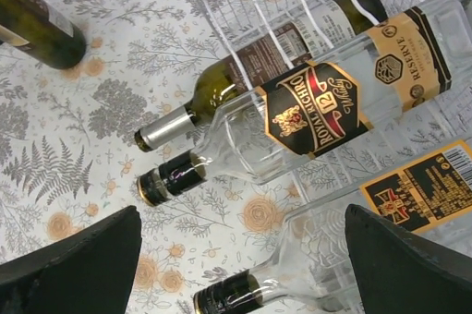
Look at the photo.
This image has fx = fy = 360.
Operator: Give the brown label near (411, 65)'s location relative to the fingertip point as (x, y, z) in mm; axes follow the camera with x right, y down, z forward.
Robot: (112, -88, 91)
